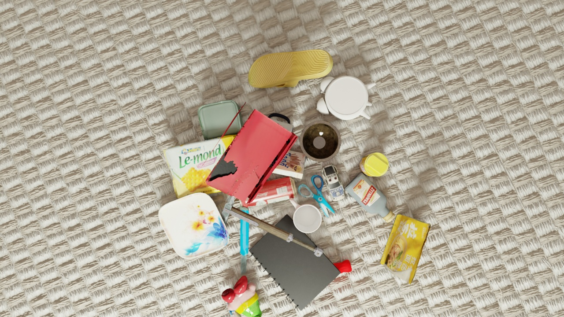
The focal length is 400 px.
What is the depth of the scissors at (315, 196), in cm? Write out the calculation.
Edge pixels: (311, 179), (335, 213)
Actual span across the view: about 12.5 cm
Apparent span = sqrt((335 - 311)^2 + (213 - 179)^2) = 42 px
Distance = focal length * actual span / apparent span = 400 * 12.5 / 42 = 119.0 cm
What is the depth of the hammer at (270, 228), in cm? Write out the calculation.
Edge pixels: (227, 201), (320, 256)
Actual span across the view: about 31.2 cm
Apparent span = sqrt((320 - 227)^2 + (256 - 201)^2) = 108 px
Distance = focal length * actual span / apparent span = 400 * 31.2 / 108 = 115.6 cm
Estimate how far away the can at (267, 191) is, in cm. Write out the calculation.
Edge pixels: (240, 201), (296, 190)
Actual span across the view: about 16.9 cm
Apparent span = sqrt((296 - 240)^2 + (201 - 190)^2) = 57 px
Distance = focal length * actual span / apparent span = 400 * 16.9 / 57 = 118.6 cm
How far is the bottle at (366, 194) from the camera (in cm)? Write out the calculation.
Edge pixels: (352, 180), (392, 220)
Actual span across the view: about 16.7 cm
Apparent span = sqrt((392 - 352)^2 + (220 - 180)^2) = 57 px
Distance = focal length * actual span / apparent span = 400 * 16.7 / 57 = 117.2 cm
